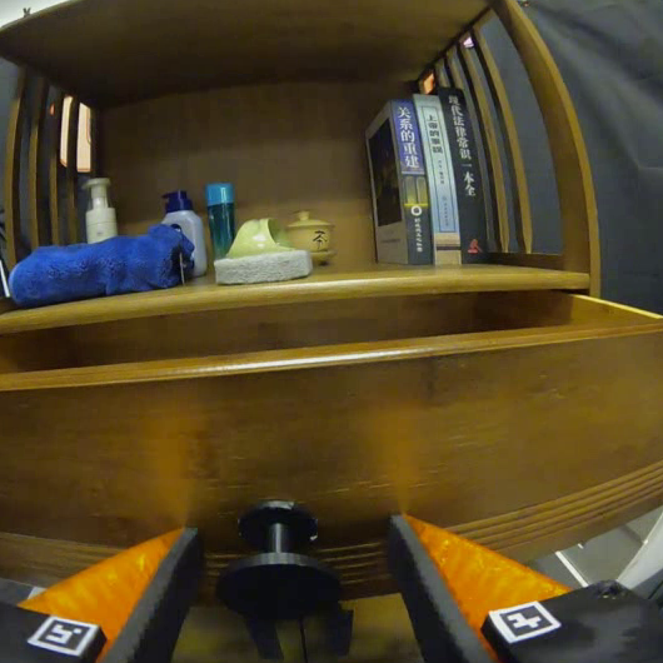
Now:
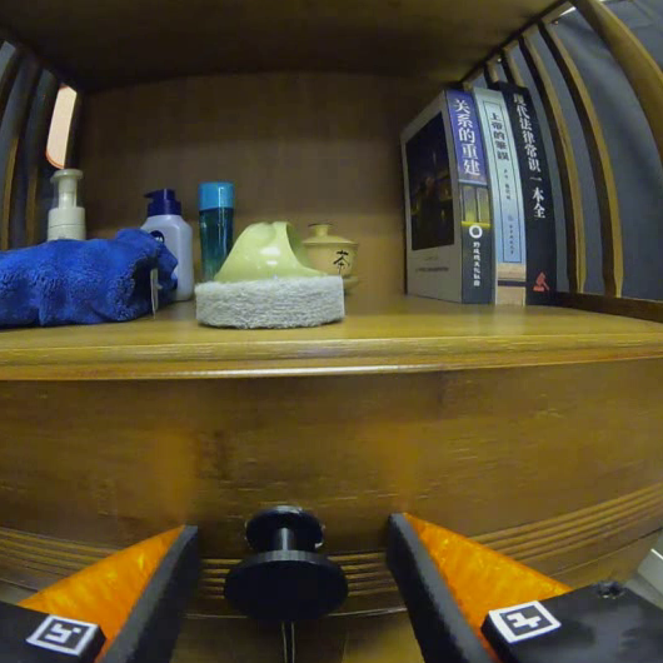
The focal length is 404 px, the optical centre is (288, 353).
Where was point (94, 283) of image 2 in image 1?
[146, 264]
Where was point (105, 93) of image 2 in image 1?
[115, 109]
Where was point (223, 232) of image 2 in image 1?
[227, 222]
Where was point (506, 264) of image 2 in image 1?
[442, 234]
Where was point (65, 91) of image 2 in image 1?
[84, 111]
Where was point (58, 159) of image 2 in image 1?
[85, 169]
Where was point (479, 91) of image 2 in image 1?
[419, 98]
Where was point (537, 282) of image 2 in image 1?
[470, 245]
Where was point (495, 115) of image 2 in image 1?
[432, 117]
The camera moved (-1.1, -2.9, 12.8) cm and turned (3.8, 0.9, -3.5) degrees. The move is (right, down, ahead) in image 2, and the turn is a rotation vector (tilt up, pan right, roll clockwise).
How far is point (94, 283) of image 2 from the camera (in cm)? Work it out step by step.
Same point in image 1: (146, 264)
Lens distortion: too large to triangulate
Depth by eye ≈ 22.3 cm
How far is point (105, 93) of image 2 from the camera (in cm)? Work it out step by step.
Same point in image 1: (115, 109)
Lens distortion: too large to triangulate
Depth by eye ≈ 41.9 cm
